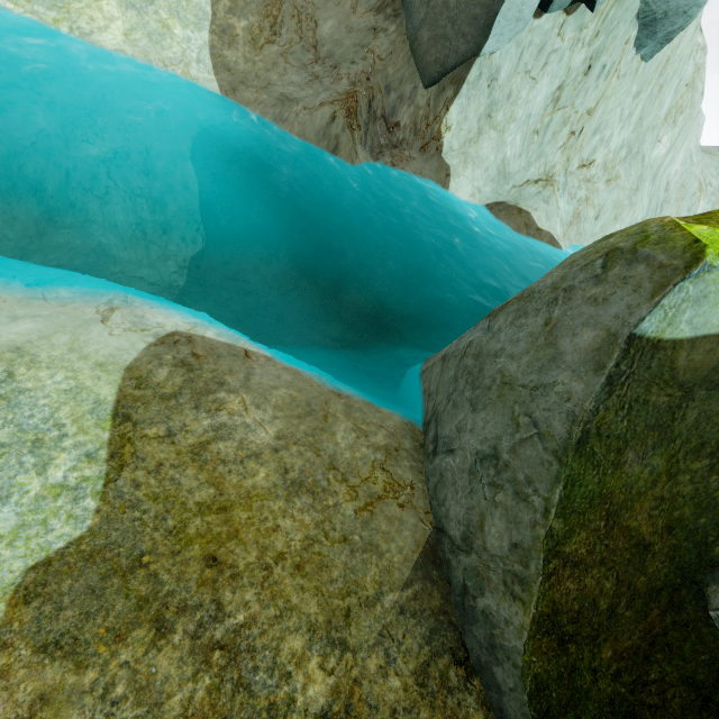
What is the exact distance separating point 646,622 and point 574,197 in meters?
20.5

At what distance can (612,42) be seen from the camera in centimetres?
1585

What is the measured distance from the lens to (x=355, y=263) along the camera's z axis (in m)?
16.2

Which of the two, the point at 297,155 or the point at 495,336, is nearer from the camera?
the point at 495,336

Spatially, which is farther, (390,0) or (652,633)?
(390,0)

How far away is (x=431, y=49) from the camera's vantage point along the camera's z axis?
48.8ft

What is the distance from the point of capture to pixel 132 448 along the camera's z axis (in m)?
4.92

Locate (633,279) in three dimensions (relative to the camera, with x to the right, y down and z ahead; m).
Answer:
(3.25, -0.95, 4.27)

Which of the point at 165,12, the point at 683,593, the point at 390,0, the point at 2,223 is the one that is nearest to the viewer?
the point at 683,593

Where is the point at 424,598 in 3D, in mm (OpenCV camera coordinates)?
(925, 3419, 5148)

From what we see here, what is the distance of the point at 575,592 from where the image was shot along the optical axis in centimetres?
434

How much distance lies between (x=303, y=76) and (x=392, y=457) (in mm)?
16330

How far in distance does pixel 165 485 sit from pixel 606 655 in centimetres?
587

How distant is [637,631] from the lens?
4.32 meters

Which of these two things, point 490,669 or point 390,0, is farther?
point 390,0

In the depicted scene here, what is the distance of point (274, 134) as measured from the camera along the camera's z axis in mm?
14562

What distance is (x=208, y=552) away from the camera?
4.52 m

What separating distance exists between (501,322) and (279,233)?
1254 cm

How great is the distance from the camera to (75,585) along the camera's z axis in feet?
12.7

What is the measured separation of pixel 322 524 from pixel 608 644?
378cm

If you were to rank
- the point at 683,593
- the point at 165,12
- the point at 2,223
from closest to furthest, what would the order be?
the point at 683,593 → the point at 2,223 → the point at 165,12

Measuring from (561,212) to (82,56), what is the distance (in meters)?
21.2

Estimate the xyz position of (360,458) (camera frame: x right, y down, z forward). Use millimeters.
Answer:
(10, 1705, 6164)
